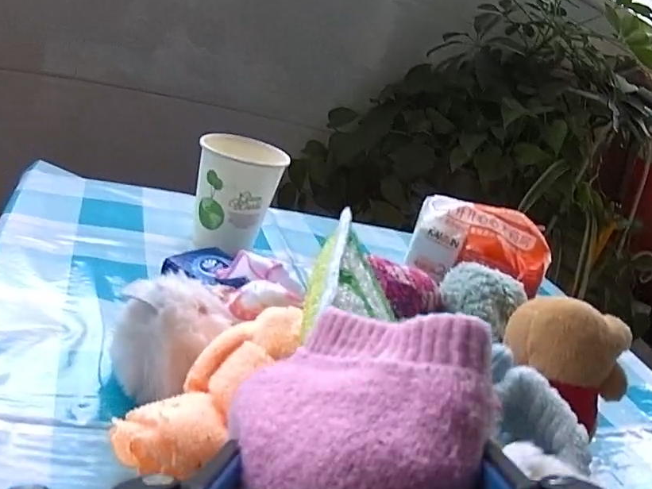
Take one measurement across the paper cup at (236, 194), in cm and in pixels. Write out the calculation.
Real size ≈ 5.8 cm
Edge pixels: (197, 186), (270, 202)
Size in the image = √((270 - 197)² + (202 - 186)²) = 75 px
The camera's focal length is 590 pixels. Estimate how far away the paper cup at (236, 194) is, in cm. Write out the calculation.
Depth = focal length · real size / size in the image = 590 · 5.8 / 75 = 45.6 cm
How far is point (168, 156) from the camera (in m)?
1.00
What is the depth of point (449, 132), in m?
0.98
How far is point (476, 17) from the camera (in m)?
1.05
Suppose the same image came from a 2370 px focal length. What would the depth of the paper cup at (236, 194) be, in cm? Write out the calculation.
Depth = focal length · real size / size in the image = 2370 · 5.8 / 75 = 183.3 cm
